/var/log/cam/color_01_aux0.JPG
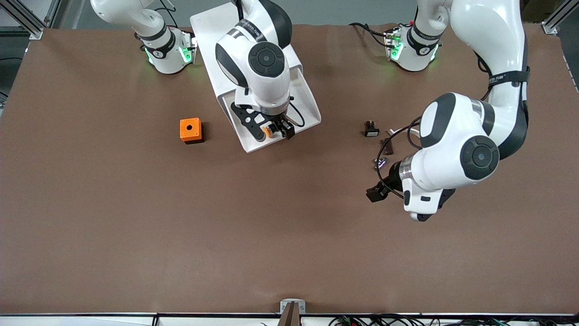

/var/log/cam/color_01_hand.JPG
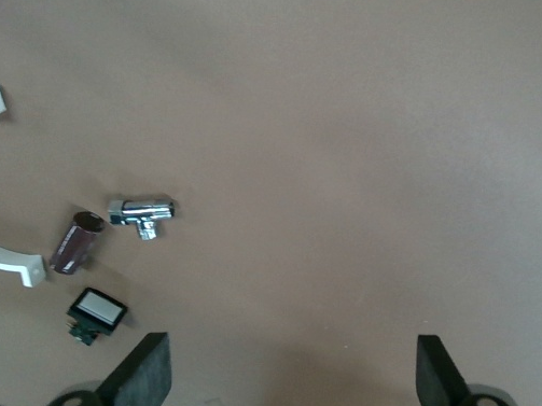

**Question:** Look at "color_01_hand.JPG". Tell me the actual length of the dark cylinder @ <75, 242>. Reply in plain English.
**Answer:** The longest measurement of the dark cylinder @ <75, 242> is around 6.7 cm.

